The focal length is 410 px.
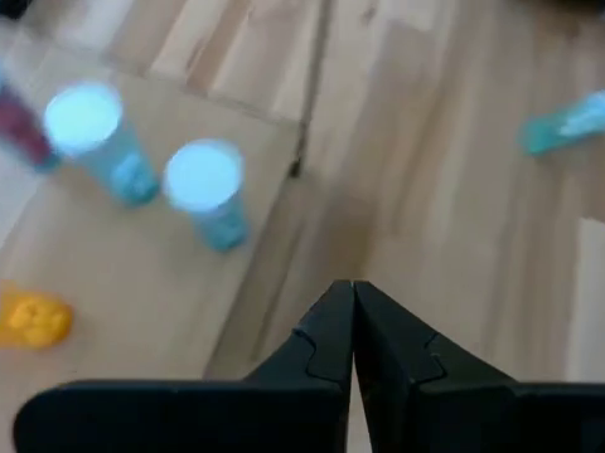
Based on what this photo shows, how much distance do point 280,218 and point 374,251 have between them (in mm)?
61

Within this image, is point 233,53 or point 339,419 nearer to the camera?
point 339,419

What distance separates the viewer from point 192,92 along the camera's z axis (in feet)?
0.717

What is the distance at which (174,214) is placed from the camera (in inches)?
7.85

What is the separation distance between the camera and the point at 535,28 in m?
0.303

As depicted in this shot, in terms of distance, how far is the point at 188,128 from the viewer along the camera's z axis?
0.213 metres

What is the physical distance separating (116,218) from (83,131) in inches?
2.38

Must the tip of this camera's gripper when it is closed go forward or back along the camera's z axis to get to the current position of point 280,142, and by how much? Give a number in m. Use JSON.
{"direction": "forward", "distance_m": 0.105}

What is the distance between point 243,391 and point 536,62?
343 mm

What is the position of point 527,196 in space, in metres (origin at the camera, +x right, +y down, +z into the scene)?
(0.148, -0.019, 0.261)

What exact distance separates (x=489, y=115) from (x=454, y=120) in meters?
0.027

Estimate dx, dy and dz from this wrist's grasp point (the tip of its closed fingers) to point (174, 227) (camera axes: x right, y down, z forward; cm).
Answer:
(-7.6, -2.0, 8.9)

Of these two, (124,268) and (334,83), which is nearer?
(124,268)

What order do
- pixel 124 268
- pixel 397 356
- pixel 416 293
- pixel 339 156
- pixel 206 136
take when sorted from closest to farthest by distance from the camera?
1. pixel 397 356
2. pixel 124 268
3. pixel 206 136
4. pixel 416 293
5. pixel 339 156

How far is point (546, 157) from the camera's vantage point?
270 millimetres

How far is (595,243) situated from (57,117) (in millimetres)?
299

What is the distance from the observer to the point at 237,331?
22.8 cm

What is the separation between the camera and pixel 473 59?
0.291m

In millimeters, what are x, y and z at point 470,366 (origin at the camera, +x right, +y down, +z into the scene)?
(26, 22, 61)

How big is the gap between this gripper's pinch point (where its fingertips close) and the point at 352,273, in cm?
13.3

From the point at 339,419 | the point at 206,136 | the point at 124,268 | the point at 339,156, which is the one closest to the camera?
the point at 339,419

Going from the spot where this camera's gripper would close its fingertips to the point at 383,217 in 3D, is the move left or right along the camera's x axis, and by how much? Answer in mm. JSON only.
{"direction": "right", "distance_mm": 35}

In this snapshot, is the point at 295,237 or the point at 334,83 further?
the point at 334,83

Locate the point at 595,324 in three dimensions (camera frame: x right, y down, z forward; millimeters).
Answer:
(178, 59, 238)

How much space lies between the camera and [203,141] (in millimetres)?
211

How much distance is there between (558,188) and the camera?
10.39 inches
